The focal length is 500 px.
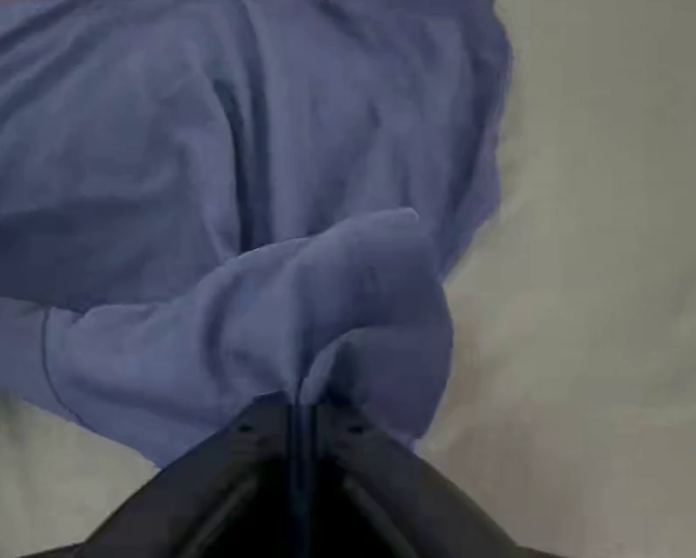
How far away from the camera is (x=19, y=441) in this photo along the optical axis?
211 millimetres

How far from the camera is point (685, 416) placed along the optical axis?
225 millimetres

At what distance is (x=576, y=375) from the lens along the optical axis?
0.24 meters

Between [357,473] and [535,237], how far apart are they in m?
0.24

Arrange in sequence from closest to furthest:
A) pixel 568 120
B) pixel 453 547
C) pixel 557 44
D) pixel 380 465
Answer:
1. pixel 453 547
2. pixel 380 465
3. pixel 568 120
4. pixel 557 44

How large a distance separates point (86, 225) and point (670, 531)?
13.72 inches

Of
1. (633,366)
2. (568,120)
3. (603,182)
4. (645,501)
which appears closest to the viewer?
(645,501)

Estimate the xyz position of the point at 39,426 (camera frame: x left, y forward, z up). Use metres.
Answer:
(0.154, 0.218, -0.083)

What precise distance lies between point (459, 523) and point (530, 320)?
20.5 centimetres

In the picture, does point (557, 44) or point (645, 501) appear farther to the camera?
point (557, 44)

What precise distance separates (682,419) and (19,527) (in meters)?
0.33

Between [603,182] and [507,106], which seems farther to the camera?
[507,106]

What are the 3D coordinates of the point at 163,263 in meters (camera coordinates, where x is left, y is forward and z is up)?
(0.094, 0.242, 0.006)

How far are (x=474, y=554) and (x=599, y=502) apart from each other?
188 mm

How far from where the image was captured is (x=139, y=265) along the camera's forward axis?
9.53 inches

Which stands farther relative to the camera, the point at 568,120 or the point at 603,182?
the point at 568,120

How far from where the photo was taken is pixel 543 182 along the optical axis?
312mm

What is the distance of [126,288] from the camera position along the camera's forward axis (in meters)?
0.24

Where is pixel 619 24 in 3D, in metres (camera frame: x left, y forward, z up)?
(-0.312, 0.451, 0.267)

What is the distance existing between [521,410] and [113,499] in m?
0.20

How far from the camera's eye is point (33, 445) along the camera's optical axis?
8.32 inches

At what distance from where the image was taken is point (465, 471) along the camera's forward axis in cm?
21.7

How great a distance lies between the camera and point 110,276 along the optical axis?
24.1 centimetres
